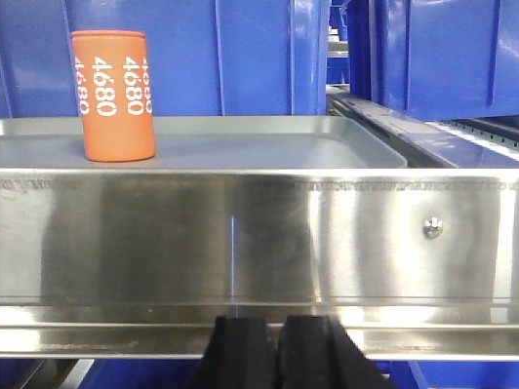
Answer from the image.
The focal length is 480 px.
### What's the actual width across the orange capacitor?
0.043 meters

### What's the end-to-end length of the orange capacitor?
0.079 meters

